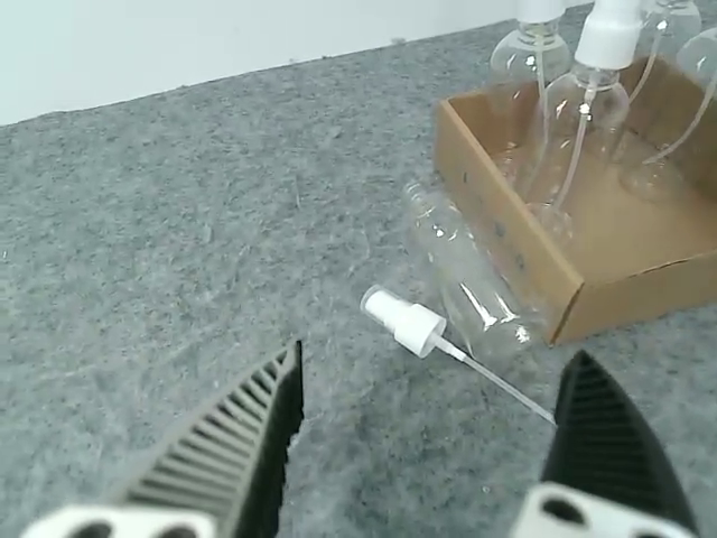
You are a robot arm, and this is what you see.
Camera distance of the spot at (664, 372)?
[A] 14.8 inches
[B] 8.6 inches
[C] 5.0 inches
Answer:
B
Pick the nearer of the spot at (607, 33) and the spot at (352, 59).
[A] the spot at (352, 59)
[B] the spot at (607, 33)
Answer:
B
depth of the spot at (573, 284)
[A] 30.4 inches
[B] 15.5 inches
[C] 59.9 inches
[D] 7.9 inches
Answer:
D
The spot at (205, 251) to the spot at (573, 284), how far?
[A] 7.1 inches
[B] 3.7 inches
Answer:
A
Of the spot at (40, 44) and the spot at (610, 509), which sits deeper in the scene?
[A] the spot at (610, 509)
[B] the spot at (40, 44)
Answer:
B
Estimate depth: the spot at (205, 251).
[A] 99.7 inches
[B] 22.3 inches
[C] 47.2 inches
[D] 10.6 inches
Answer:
D
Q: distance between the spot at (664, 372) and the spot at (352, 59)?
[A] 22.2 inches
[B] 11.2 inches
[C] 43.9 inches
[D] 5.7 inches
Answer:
B
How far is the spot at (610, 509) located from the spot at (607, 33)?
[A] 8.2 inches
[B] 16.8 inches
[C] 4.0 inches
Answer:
A
